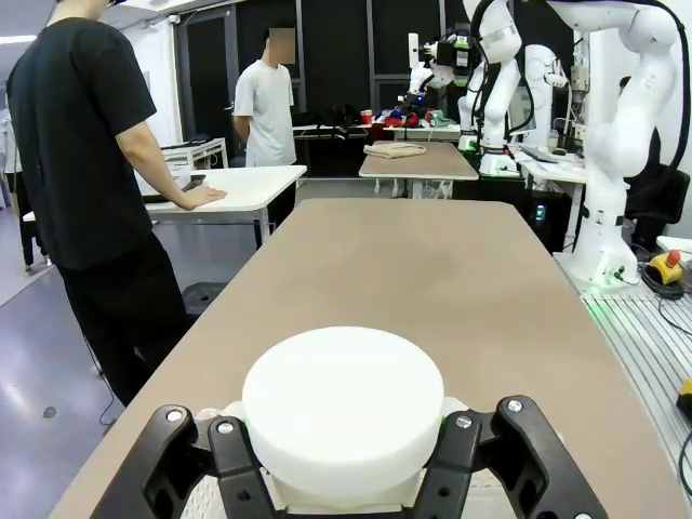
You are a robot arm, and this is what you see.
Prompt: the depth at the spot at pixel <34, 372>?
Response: The spot at pixel <34, 372> sits 167 centimeters from the camera.

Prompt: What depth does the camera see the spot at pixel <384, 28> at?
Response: The camera sees the spot at pixel <384, 28> at a depth of 416 centimeters.

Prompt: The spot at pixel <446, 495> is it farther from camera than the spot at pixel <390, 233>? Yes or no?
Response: No.

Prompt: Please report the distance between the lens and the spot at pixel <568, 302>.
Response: The spot at pixel <568, 302> appears at a camera distance of 55 centimeters.

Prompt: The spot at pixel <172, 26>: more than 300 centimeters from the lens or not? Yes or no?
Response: Yes.

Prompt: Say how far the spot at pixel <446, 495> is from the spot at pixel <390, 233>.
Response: The direct distance between the spot at pixel <446, 495> and the spot at pixel <390, 233> works out to 78 centimeters.

